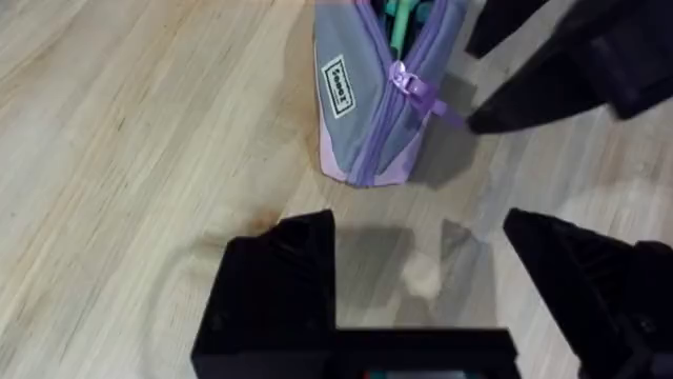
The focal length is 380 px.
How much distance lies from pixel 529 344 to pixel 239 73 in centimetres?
31.7

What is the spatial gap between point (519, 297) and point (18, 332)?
37.2 cm

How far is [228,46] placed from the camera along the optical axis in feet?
1.060

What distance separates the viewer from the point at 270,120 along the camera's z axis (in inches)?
12.36

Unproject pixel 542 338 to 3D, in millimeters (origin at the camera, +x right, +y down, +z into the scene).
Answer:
(162, 113, 297)

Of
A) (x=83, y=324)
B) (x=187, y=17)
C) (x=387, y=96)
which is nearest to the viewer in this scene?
(x=387, y=96)

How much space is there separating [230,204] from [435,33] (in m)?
0.189

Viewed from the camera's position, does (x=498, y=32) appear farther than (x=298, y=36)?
No

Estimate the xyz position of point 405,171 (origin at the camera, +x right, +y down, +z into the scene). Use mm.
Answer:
(56, -17, 297)

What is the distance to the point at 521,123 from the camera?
0.156 m

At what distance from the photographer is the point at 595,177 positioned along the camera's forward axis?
32.5 cm

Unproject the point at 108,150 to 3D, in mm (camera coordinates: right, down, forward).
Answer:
(-176, -34, 300)

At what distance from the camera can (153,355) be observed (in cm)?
27.5

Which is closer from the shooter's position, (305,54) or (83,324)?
(83,324)

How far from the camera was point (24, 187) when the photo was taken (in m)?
0.290

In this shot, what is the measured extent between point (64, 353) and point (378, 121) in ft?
0.889

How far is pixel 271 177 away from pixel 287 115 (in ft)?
0.177

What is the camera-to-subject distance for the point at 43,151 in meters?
0.296

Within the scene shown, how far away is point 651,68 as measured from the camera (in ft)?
0.384

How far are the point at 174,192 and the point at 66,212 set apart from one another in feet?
0.261

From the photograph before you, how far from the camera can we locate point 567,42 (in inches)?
5.01

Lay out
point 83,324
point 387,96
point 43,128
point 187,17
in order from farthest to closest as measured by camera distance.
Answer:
point 187,17 > point 43,128 > point 83,324 > point 387,96

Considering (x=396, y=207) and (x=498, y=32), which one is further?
(x=396, y=207)
